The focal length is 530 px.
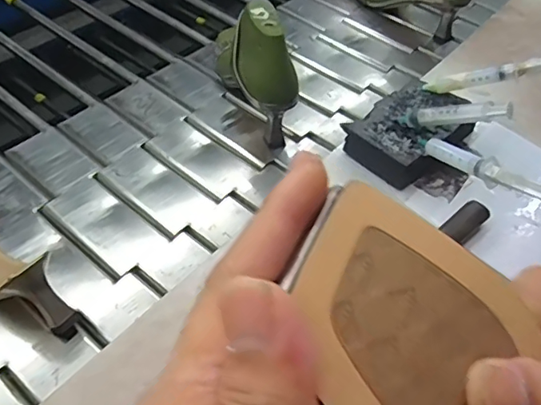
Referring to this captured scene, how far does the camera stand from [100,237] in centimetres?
53.0

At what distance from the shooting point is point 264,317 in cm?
12.7

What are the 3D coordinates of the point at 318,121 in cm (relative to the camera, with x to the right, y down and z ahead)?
(6.0, -10.0, 65.0)

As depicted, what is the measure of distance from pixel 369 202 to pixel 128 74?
606 mm

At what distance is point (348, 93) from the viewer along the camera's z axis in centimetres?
68.4

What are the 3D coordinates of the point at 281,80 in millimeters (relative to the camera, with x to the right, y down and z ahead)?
(12, -126, 543)

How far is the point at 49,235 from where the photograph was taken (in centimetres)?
53.3

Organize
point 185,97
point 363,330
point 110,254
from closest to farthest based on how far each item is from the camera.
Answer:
point 363,330, point 110,254, point 185,97

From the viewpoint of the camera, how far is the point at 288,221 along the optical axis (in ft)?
0.514

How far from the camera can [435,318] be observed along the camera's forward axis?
16.4 centimetres

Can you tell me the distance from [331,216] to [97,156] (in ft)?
1.621

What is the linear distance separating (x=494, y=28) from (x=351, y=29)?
212mm

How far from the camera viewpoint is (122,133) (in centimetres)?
62.9

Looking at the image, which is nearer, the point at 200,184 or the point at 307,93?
the point at 200,184

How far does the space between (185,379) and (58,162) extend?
1.671 feet

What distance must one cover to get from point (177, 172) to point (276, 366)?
0.482 metres

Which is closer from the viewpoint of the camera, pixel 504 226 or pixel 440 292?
pixel 440 292

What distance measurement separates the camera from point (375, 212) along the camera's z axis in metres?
0.172

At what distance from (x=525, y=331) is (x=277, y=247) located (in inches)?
3.68

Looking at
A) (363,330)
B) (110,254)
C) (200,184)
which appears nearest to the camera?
(363,330)

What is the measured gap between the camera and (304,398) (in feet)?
0.409

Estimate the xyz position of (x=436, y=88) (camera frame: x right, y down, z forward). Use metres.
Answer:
(0.176, -0.121, 0.544)

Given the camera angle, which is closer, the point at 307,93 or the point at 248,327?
the point at 248,327
